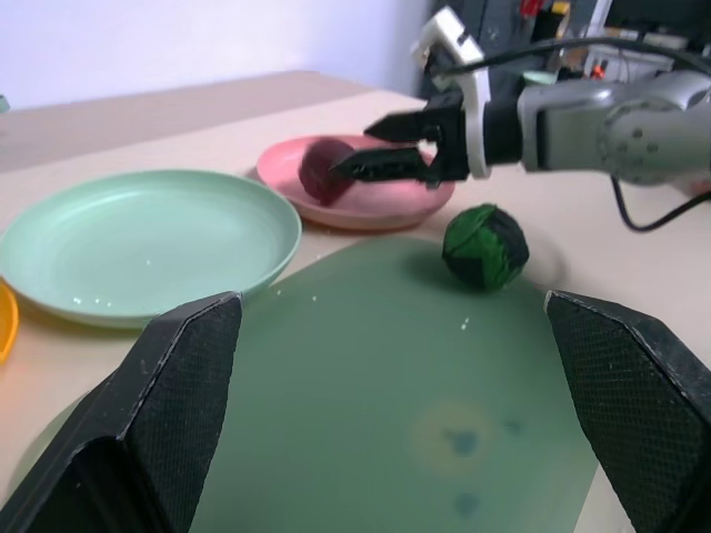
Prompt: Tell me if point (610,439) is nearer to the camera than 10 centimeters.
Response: yes

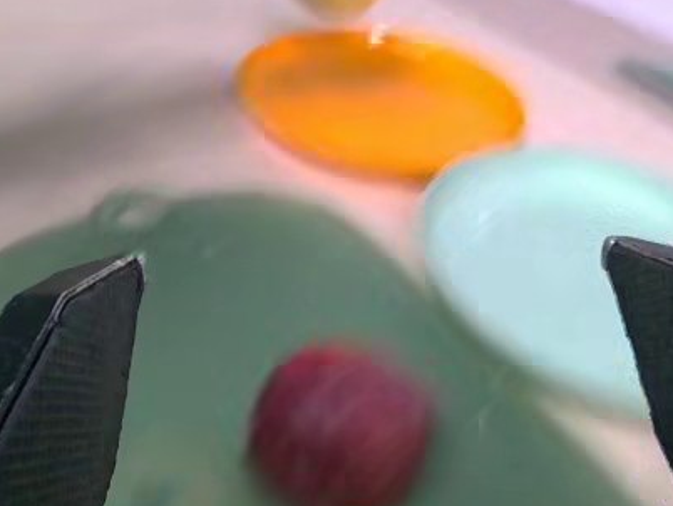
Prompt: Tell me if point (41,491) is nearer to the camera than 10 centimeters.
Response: yes

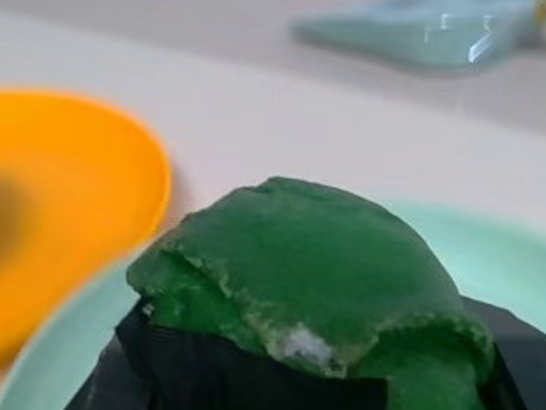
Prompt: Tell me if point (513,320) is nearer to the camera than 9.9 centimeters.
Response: yes

